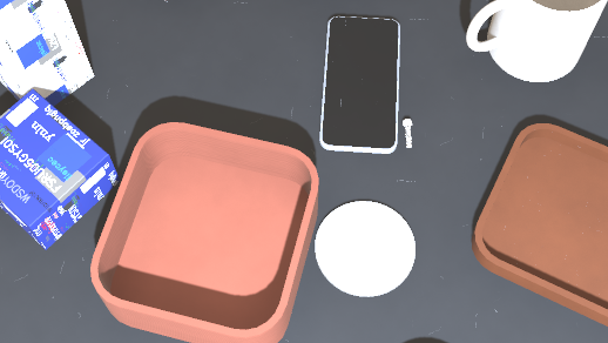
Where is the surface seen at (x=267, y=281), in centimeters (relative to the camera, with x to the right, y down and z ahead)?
(-3.2, 9.4, 77.6)

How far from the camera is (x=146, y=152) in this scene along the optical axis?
0.786m

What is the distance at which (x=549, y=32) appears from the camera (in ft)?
2.601

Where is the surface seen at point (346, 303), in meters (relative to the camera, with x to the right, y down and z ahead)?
(0.036, 0.112, 0.771)

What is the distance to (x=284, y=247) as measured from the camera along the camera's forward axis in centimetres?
79.0

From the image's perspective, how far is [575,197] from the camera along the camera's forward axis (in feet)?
2.657

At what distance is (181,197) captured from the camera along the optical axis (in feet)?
2.659

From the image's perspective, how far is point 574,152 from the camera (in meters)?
0.830

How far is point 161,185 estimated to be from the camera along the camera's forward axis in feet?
2.677

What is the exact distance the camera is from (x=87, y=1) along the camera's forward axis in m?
0.910

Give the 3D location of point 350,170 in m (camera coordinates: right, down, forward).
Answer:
(0.042, -0.001, 0.825)

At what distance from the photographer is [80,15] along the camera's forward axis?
0.902 meters
